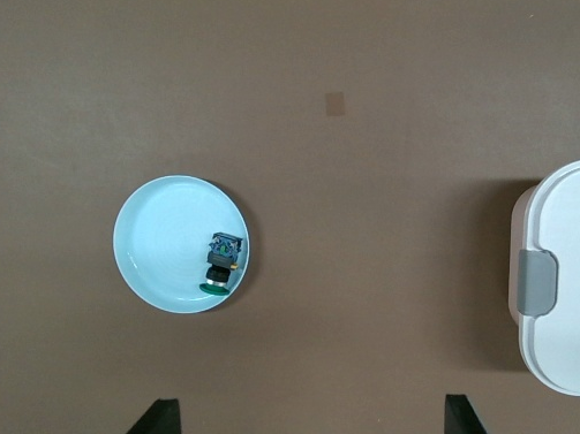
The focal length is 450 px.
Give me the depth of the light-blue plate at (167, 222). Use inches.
23.8in
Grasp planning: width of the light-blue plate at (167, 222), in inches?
7.2in
